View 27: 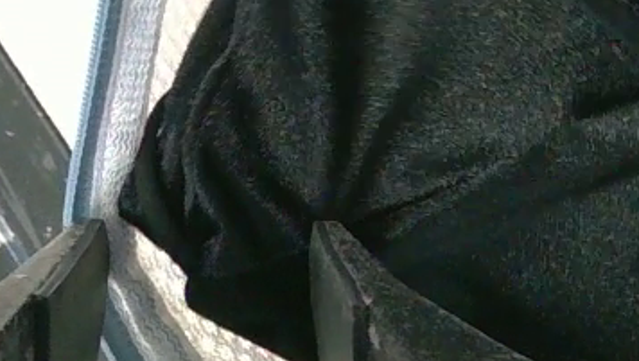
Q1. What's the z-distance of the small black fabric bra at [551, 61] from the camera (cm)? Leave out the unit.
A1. 14.9

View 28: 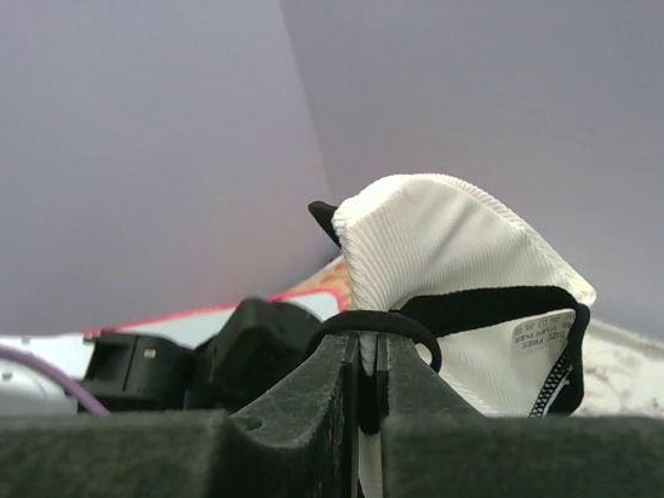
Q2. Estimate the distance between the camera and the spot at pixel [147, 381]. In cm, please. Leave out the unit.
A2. 37.7

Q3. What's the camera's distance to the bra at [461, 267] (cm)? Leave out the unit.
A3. 16.3

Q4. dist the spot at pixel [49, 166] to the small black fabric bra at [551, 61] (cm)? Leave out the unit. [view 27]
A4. 22.5

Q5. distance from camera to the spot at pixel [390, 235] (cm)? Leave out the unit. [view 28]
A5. 14.8

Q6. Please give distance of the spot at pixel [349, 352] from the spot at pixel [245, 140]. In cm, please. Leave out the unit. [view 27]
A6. 6.6

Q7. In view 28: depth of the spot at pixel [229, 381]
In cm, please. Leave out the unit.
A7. 37.1

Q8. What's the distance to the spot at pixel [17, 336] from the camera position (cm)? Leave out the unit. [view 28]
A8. 74.9

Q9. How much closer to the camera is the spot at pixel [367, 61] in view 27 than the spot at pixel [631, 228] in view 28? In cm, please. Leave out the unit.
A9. 51.9

